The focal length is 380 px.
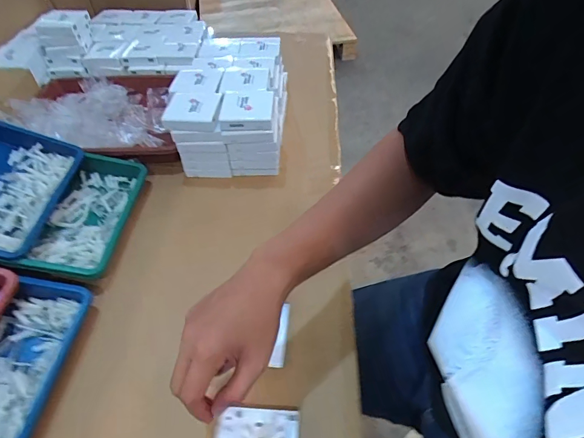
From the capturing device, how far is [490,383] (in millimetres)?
320

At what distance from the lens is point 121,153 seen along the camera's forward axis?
66.7 cm

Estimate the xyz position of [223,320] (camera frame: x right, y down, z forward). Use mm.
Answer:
(-62, 92, 338)

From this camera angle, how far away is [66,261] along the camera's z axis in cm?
54.4

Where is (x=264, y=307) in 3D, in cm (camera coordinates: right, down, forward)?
(-2.7, 8.3, 35.5)

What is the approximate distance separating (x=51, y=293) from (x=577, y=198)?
0.582 metres

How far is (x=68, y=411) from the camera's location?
43.4 centimetres

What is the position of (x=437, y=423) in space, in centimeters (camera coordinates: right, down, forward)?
(15.2, 21.3, 40.2)

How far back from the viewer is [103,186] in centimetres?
65.4

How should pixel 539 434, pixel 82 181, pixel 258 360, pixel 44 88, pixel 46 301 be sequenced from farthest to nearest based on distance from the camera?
pixel 44 88 → pixel 82 181 → pixel 46 301 → pixel 258 360 → pixel 539 434

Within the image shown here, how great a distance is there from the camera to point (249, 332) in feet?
1.119

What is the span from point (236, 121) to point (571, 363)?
510 millimetres

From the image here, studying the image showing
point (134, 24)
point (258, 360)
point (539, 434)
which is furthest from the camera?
point (134, 24)

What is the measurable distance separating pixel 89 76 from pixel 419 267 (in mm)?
1278

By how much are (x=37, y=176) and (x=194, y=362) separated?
476 millimetres

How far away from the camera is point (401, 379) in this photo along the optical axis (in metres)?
0.475

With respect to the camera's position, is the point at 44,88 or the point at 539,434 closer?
the point at 539,434

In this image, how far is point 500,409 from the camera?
0.973 feet

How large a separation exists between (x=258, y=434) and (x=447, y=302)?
0.250 meters

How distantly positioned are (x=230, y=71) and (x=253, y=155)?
7.56 inches

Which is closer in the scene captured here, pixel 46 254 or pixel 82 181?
pixel 46 254

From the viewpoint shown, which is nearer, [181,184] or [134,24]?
[181,184]

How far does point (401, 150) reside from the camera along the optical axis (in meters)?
0.435
